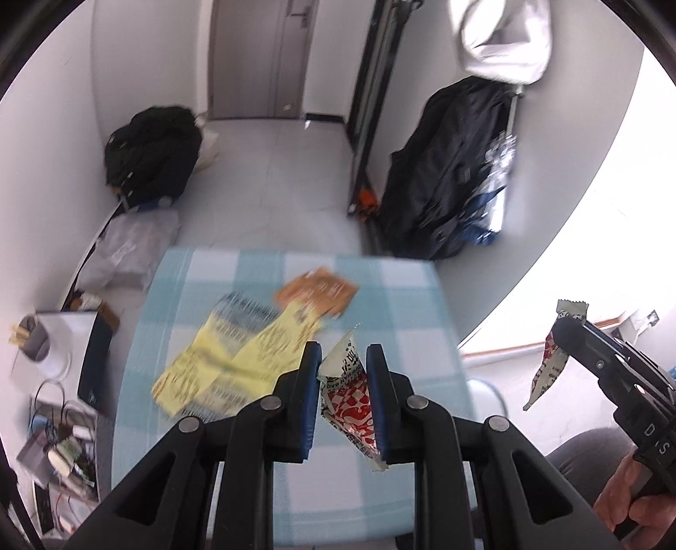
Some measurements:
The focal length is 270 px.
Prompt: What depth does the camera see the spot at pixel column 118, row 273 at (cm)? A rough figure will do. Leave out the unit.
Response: 68

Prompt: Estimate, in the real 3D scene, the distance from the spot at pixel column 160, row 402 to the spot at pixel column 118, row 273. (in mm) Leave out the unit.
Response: 724

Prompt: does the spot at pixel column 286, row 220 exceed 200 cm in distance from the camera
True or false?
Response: False

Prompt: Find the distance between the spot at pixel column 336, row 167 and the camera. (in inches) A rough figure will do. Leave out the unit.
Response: 60

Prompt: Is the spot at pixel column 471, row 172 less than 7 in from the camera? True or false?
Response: False

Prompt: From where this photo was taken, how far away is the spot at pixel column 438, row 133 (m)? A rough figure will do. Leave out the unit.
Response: 0.42

